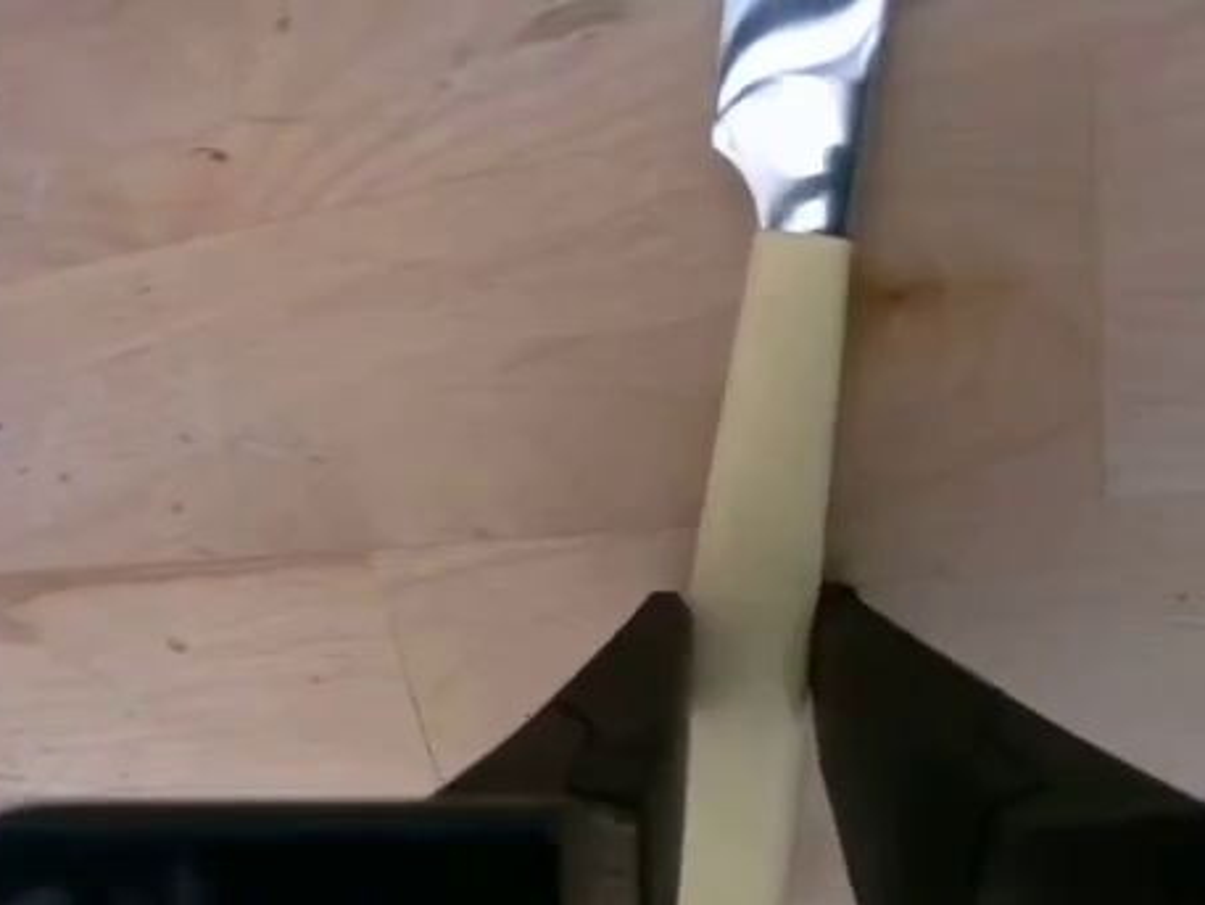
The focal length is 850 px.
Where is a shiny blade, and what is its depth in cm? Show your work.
Pixel: (800, 43)
Endpoints: (718, 104), (862, 118)
Size in pixels = √((862 − 718)² + (118 − 104)²) = 145 px
Actual size ≈ 1.3 cm
Distance from the camera = focal length × actual size / size in pixels = 850 × 1.3 / 145 = 7.6 cm
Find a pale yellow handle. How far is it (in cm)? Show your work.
Pixel: (752, 589)
Endpoints: (690, 586), (813, 598)
Size in pixels = √((813 − 690)² + (598 − 586)²) = 124 px
Actual size ≈ 1.4 cm
Distance from the camera = focal length × actual size / size in pixels = 850 × 1.4 / 124 = 9.6 cm
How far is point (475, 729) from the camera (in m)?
0.11
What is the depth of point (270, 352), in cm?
10.0
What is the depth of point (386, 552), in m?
0.11
